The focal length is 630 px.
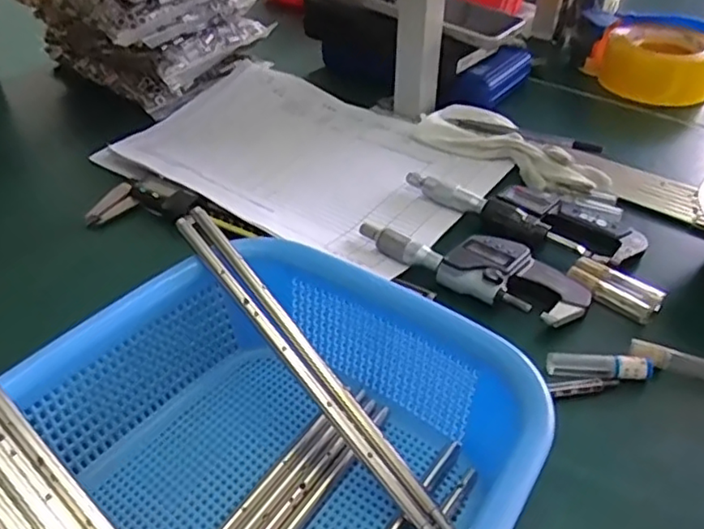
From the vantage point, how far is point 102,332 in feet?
1.034

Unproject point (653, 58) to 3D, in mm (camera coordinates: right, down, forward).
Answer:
(302, -206, 631)

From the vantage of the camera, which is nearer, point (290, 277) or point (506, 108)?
point (290, 277)

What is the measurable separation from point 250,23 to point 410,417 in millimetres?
479

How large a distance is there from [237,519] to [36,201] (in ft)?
1.938

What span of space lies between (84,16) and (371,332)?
44.3 cm

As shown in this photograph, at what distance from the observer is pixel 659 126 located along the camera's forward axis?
617 mm

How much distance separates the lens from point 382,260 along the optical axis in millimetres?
446

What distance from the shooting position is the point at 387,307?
0.323 m

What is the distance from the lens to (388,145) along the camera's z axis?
0.570 meters

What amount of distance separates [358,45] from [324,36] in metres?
0.046

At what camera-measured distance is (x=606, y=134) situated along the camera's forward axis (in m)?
0.646

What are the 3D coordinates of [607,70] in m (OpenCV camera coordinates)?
(0.274, -0.208, 0.676)

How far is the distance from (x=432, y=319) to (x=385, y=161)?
27.3 cm

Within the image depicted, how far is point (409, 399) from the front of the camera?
343mm

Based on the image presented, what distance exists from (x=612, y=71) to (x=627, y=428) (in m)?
0.460

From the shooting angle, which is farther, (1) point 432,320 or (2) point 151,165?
(2) point 151,165

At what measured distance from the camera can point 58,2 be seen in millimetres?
604

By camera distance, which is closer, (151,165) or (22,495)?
(22,495)

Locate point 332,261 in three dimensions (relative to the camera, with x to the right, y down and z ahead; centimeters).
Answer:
(-1.0, -0.2, 33.7)

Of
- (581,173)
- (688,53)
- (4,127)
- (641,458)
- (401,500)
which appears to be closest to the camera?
(401,500)

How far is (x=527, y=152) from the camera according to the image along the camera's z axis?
1.726 ft

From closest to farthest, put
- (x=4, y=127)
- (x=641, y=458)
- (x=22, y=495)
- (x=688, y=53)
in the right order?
(x=22, y=495), (x=641, y=458), (x=688, y=53), (x=4, y=127)
